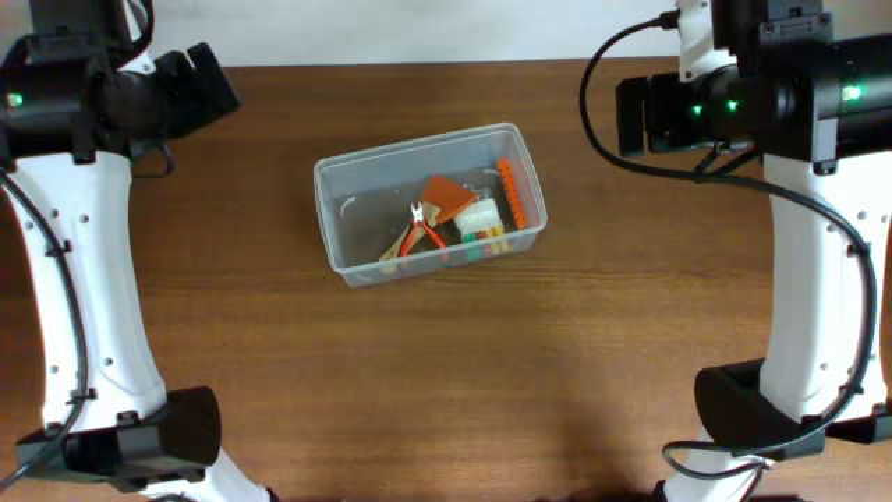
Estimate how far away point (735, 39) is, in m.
0.44
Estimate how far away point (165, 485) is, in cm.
51.2
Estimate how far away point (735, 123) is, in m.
0.45
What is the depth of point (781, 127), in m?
0.39
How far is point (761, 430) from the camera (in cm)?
44.3
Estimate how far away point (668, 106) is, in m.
0.54
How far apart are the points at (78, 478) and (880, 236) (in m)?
0.55
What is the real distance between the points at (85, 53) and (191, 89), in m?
0.13
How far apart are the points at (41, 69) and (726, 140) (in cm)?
48.5
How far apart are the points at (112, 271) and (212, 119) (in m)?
0.22
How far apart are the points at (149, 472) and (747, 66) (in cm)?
52.7
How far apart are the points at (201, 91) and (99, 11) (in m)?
0.12
